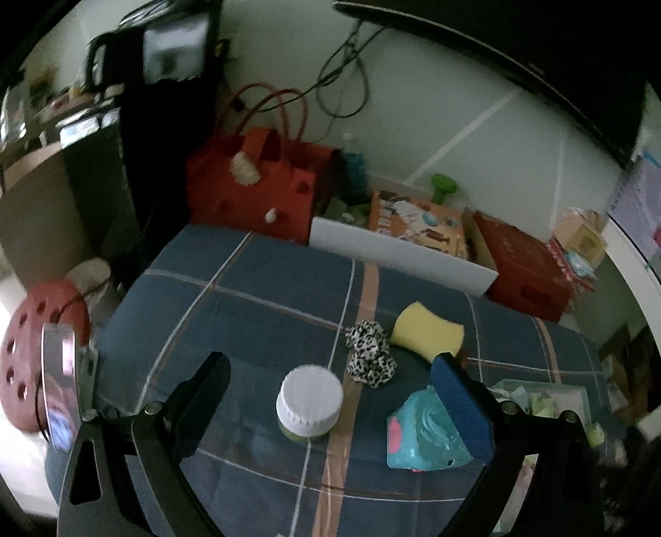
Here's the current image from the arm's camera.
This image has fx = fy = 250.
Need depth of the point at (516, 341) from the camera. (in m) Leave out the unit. 0.383
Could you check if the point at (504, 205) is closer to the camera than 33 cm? Nope.
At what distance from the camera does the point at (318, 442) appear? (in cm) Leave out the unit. 24.0
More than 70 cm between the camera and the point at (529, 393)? Nope.
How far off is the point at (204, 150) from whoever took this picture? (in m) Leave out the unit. 0.412
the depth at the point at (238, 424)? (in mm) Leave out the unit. 236
